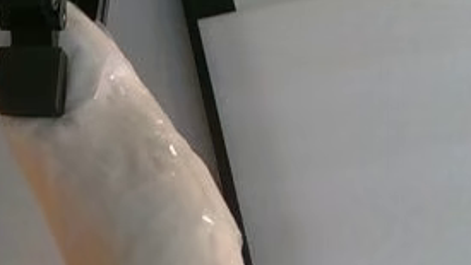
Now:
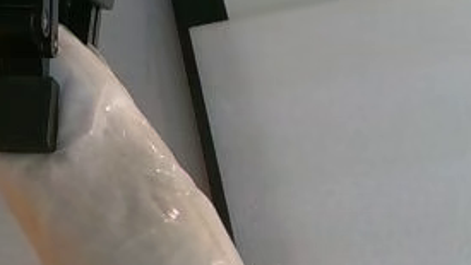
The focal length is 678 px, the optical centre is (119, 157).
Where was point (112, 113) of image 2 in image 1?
[115, 82]
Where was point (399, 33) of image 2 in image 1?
[404, 22]
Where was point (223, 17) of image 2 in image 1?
[231, 9]
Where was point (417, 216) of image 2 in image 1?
[422, 199]
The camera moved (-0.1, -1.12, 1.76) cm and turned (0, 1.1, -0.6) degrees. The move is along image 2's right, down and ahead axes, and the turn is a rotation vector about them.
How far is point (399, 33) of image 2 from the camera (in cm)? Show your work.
Match in image 1: (404, 22)
Lens distortion: small
Without the rotation = (404, 22) rotated by (0, -1.1, 0.6) degrees = (390, 26)
Shift in x = 390 - 399 = -9 px, too small to triangulate
Depth ≈ 64.9 cm
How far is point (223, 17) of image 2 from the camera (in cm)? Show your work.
Match in image 1: (231, 9)
Lens distortion: small
Without the rotation = (231, 9) rotated by (0, -1.1, 0.6) degrees = (219, 11)
Shift in y = 11 - 17 = -6 px, too small to triangulate
Depth ≈ 71.0 cm
